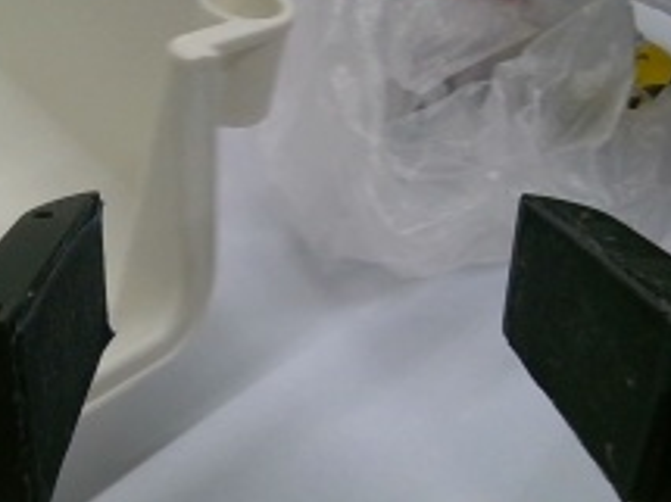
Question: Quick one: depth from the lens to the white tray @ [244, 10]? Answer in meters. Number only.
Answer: 0.134

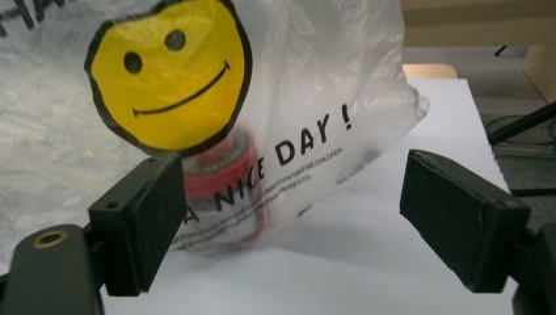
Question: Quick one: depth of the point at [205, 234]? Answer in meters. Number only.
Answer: 0.189

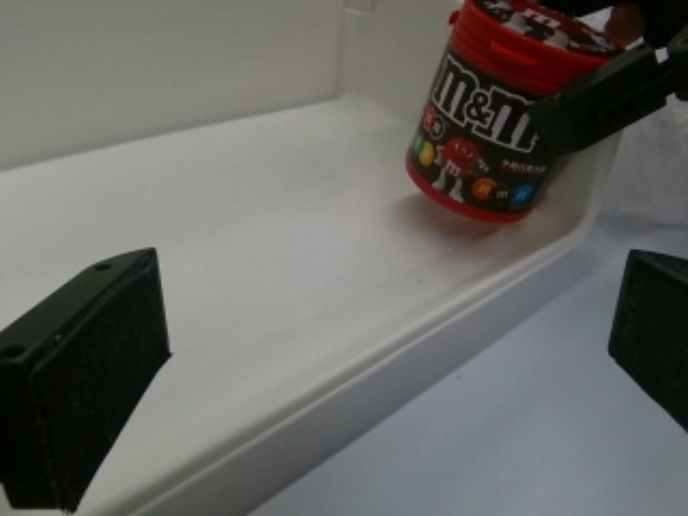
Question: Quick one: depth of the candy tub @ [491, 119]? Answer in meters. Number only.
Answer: 0.176

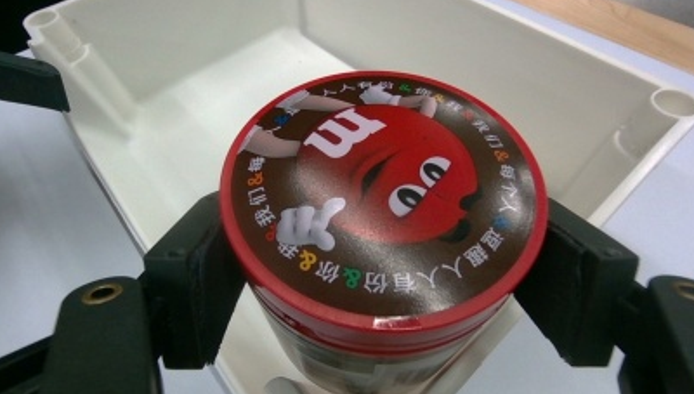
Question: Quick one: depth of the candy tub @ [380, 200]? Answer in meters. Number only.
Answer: 0.076

